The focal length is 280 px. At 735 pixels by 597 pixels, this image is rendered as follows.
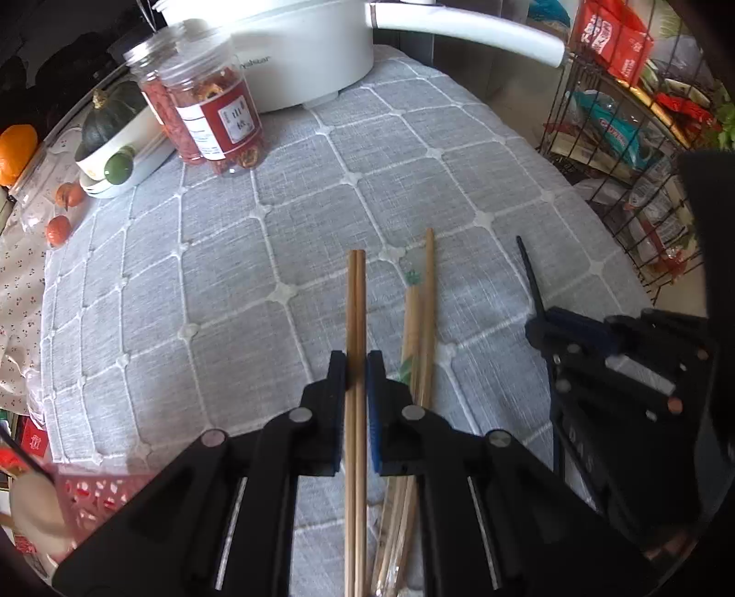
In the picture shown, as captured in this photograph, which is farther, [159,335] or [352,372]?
[159,335]

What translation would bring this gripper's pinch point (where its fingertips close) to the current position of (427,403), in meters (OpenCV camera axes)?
(0.038, 0.025, 0.005)

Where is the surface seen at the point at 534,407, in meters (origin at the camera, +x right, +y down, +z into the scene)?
(0.105, 0.069, 0.129)

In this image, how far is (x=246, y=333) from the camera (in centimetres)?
16.3

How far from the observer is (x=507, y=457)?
58mm

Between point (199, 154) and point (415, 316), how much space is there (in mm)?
245

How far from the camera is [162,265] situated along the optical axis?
0.19 metres

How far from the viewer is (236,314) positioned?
0.17 metres

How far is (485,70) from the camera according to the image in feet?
1.77

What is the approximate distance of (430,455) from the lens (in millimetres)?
62

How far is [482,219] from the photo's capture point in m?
0.18

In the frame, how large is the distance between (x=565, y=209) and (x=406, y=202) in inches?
5.36

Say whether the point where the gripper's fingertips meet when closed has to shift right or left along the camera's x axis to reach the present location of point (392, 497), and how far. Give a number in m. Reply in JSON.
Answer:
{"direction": "right", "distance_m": 0.020}

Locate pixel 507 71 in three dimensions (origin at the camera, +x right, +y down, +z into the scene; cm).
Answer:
(56.6, -80.6, 69.6)

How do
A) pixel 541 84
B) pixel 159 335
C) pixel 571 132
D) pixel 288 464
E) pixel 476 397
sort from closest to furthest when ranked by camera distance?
pixel 288 464
pixel 476 397
pixel 159 335
pixel 571 132
pixel 541 84

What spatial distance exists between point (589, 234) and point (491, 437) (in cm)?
19.9

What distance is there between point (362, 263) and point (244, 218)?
11.7 centimetres

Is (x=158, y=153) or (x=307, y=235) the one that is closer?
(x=307, y=235)

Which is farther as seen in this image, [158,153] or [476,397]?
[158,153]

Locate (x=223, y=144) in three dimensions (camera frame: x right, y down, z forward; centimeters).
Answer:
(-10.3, -11.3, 18.4)

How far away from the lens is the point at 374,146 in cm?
21.6

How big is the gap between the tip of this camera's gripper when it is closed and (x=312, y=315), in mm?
46

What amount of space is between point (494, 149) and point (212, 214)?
245 millimetres

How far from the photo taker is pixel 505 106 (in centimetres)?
71.1

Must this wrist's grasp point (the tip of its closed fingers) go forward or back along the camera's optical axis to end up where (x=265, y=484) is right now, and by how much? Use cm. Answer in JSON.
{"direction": "back", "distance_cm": 7.9}

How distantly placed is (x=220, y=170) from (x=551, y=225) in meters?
0.28

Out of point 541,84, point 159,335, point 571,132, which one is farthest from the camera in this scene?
point 541,84
